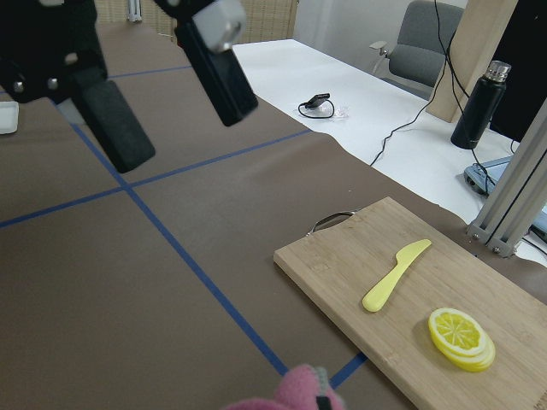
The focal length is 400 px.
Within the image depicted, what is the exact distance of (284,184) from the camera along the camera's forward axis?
651 mm

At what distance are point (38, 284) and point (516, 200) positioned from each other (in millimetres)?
603

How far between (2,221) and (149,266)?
0.205 meters

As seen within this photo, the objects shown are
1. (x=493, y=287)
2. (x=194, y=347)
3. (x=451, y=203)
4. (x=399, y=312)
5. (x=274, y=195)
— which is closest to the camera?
(x=194, y=347)

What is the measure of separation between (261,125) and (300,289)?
429mm

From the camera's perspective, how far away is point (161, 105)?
821mm

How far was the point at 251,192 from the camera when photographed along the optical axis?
2.043ft

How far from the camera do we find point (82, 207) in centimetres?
54.5

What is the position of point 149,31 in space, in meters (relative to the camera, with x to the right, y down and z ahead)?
(-0.378, -0.525, 1.200)

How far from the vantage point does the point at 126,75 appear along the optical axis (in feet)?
3.004

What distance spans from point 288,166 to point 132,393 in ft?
1.445

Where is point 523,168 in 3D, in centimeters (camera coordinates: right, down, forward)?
(32.4, -4.6, 51.3)

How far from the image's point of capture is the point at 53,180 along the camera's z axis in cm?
58.2

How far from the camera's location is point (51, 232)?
1.640 ft

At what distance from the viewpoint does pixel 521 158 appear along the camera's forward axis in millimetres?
510

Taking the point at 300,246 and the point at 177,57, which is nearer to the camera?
the point at 300,246

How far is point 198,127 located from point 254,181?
199 millimetres

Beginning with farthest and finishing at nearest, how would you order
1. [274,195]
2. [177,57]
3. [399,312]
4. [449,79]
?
1. [449,79]
2. [177,57]
3. [274,195]
4. [399,312]

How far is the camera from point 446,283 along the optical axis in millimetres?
499

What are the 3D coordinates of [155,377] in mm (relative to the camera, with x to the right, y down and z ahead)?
(-112, 164, 372)

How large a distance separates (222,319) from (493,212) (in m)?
0.406

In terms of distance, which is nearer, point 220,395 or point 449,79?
point 220,395

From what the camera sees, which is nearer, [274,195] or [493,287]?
[493,287]
